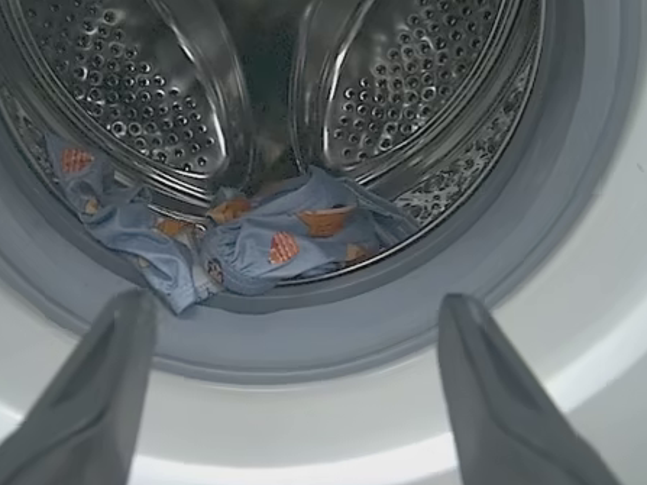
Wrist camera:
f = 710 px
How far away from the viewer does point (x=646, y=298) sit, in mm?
around 384 mm

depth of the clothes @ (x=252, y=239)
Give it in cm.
around 43 cm

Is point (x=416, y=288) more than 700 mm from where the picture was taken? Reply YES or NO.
NO

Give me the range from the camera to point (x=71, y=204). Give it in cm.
around 40 cm

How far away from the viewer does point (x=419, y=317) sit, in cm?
around 39 cm

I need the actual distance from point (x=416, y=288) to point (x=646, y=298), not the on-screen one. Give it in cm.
around 12 cm

